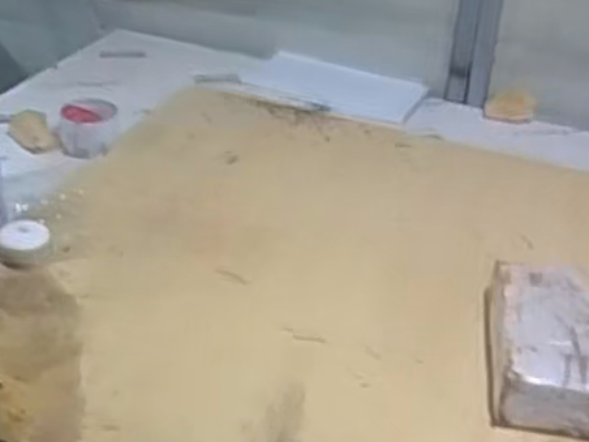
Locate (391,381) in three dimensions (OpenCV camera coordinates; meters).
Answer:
(0.098, 0.162, 0.891)

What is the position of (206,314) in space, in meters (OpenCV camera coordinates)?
(-0.095, 0.102, 0.972)

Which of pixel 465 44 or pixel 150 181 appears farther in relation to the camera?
pixel 465 44

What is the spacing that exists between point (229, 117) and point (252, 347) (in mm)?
569

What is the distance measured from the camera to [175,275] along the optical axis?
103.2 cm

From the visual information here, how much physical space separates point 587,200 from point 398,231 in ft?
1.001

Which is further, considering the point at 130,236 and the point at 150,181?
the point at 150,181

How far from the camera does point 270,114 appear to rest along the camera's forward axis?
1.439m

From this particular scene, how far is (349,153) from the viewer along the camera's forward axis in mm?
1350

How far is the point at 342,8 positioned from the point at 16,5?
2.233 ft

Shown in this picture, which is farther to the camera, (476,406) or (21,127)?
(21,127)

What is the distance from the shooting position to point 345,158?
4.388 ft

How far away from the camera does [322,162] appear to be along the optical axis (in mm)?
1320

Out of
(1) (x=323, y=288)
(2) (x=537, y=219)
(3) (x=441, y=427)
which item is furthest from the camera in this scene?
(2) (x=537, y=219)

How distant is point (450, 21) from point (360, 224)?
56.6 cm

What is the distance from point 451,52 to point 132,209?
0.709 metres

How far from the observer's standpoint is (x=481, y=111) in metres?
1.570

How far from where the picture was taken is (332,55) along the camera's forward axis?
1.730 meters

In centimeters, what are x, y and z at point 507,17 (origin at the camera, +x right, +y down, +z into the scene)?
(36.1, -34.3, 150.0)

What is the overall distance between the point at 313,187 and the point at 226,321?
0.349m

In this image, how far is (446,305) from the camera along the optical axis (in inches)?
39.67

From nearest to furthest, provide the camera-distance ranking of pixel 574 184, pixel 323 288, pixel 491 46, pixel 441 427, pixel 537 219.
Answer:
pixel 441 427 → pixel 323 288 → pixel 537 219 → pixel 574 184 → pixel 491 46

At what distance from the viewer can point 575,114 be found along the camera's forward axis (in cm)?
152.5
